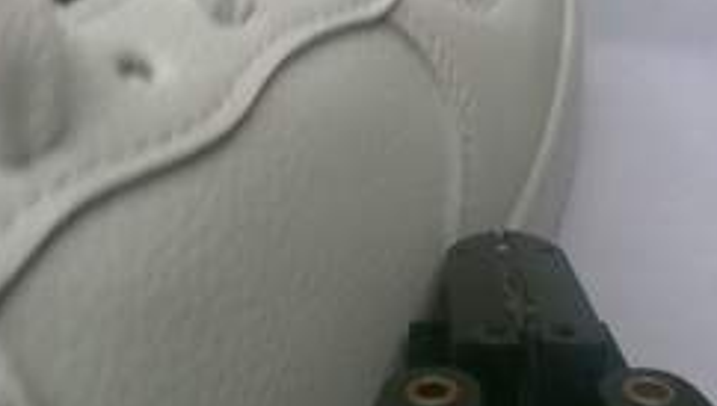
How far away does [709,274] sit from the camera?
0.443ft

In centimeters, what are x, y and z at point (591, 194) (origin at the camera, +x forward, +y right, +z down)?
(15.1, 5.7, -0.2)

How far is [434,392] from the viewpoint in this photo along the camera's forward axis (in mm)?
71

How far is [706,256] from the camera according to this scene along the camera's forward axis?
0.137 metres

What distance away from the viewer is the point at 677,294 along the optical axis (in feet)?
0.441

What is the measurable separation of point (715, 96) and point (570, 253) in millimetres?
60

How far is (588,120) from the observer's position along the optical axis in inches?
6.39

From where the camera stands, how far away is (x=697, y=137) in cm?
15.3

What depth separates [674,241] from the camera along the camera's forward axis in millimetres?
141

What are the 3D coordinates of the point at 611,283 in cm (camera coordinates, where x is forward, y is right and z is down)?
(13.9, 5.7, 1.8)

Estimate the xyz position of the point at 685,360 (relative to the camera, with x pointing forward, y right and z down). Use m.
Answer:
(0.127, 0.069, 0.033)

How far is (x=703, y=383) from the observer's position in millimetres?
123

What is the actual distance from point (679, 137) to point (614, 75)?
0.025m

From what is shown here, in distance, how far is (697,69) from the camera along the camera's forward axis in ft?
0.537
